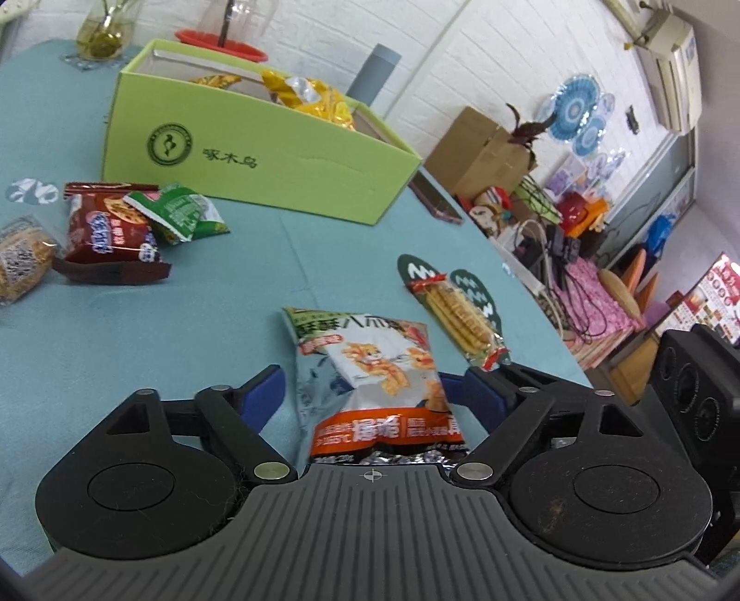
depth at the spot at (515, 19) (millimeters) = 695
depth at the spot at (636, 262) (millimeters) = 2264
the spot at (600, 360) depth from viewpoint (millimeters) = 1706
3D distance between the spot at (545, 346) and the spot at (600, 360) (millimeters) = 1722
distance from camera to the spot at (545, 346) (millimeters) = 421
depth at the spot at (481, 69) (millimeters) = 811
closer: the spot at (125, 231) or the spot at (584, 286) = spot at (125, 231)
